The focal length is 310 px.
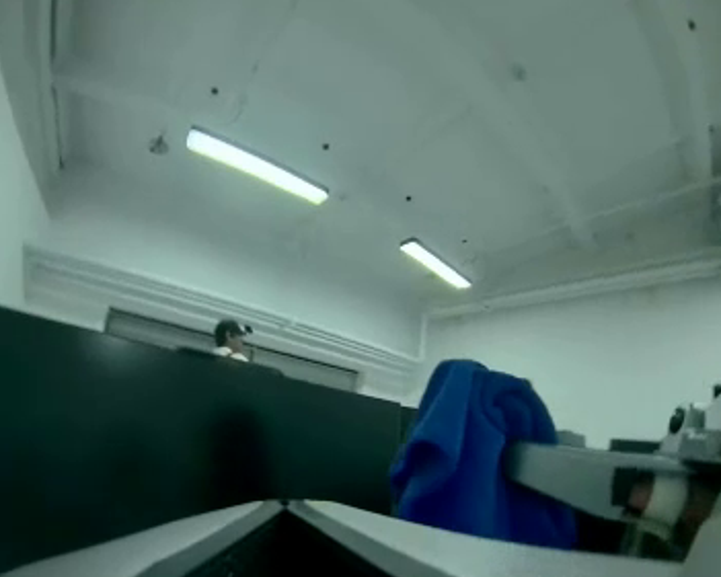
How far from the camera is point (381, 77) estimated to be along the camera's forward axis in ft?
7.340

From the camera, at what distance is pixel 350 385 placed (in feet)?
14.448

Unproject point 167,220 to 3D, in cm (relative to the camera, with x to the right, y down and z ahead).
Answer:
(-200.8, -80.9, 291.9)

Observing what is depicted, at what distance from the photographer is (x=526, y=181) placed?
2954 mm

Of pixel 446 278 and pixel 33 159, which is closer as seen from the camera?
pixel 33 159

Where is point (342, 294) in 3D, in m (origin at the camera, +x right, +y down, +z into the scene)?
(-0.240, 0.078, 4.185)

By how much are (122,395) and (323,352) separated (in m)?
3.763

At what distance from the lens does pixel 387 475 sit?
39.4 cm

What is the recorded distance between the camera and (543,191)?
3008mm

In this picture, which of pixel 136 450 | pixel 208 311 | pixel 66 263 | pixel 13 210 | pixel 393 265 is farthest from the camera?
pixel 393 265

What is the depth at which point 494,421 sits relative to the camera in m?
0.174

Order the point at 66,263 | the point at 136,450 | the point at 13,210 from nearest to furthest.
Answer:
the point at 136,450
the point at 13,210
the point at 66,263

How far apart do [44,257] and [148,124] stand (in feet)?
5.134

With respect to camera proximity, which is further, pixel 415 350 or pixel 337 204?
pixel 415 350

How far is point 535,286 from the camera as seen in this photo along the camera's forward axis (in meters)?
3.962

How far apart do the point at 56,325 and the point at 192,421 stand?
165 millimetres

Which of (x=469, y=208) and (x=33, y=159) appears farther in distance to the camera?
(x=469, y=208)

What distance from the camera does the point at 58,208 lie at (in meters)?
2.199

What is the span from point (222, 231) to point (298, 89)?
5.710 feet

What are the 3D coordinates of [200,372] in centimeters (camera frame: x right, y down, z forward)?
(-16.1, 8.4, 27.8)

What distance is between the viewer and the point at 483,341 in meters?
4.279

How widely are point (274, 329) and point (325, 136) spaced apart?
2.066 metres

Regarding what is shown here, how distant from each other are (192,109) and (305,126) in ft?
3.148
